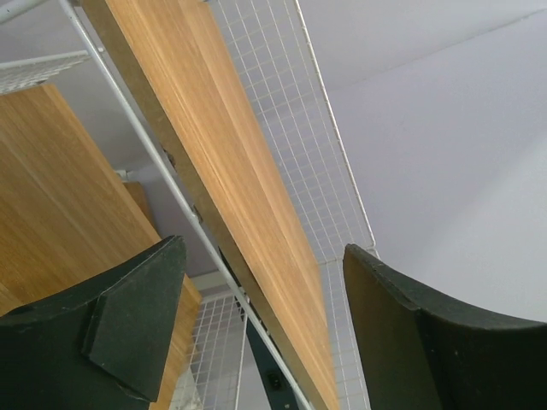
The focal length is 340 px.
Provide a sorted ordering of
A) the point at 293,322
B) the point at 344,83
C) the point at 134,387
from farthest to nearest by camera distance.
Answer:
1. the point at 344,83
2. the point at 293,322
3. the point at 134,387

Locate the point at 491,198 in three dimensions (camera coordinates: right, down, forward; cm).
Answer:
(44.1, -2.1, 68.0)

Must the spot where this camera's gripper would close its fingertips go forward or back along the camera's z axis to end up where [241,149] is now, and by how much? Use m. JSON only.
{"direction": "forward", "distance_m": 0.073}

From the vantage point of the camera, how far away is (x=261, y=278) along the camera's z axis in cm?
17.4

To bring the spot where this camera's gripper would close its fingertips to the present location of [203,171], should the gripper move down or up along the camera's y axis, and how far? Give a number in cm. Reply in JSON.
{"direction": "up", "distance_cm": 3.5}

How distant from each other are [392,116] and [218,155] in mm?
623

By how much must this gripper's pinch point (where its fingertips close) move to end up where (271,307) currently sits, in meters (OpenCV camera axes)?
(0.004, 0.033, 0.026)

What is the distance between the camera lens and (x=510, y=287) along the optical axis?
2.249 ft

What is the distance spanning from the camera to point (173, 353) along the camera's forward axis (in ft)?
1.118

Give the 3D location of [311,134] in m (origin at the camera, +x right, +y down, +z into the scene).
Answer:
(0.079, -0.165, 0.741)

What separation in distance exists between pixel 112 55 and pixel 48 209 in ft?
0.618

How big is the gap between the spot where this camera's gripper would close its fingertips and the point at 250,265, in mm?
20

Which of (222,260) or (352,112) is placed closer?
(222,260)

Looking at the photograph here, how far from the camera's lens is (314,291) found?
0.319 m

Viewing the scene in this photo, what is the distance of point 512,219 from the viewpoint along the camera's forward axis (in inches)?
26.58

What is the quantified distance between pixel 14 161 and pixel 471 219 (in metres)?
0.749

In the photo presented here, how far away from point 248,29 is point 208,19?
153 mm

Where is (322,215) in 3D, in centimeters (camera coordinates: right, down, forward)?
(10.4, 1.5, 74.8)

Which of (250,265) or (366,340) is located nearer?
(366,340)

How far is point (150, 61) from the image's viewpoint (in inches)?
5.11

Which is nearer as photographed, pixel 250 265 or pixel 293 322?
pixel 250 265

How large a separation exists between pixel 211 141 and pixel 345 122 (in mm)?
604

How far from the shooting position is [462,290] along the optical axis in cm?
70.4

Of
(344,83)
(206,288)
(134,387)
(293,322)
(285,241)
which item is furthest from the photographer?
(344,83)

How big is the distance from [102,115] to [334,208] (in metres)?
0.479

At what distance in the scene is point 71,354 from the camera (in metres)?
0.067

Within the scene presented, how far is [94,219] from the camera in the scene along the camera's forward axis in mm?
297
